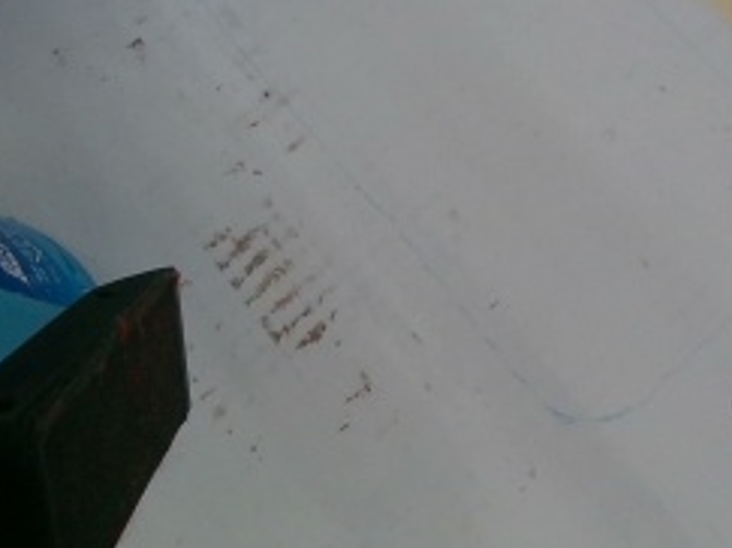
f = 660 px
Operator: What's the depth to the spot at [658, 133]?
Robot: 31.9 centimeters
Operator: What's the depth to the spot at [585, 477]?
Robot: 28.8 centimeters
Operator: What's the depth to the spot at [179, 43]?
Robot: 34.6 centimeters
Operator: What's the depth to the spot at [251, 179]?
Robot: 32.7 centimeters
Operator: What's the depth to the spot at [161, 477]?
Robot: 30.1 centimeters
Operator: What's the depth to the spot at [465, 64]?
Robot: 33.3 centimeters
